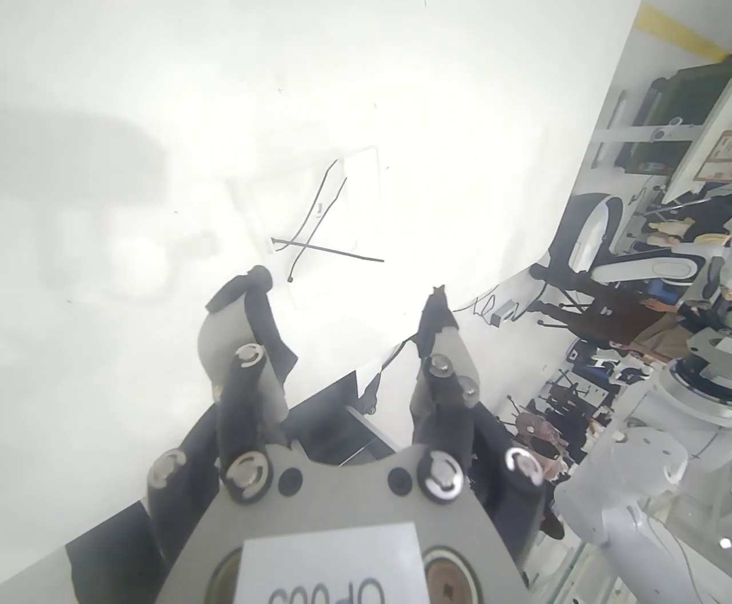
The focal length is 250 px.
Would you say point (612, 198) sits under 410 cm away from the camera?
yes

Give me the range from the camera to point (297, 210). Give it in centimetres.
Maybe 20.3 cm.

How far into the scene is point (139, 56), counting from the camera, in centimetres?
Roughly 12.7 cm from the viewpoint.

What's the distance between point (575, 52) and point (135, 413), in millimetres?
Close to 603 mm.

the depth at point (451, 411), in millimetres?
Approximately 75 mm.

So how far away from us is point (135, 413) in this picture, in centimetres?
Its depth is about 19.8 cm.

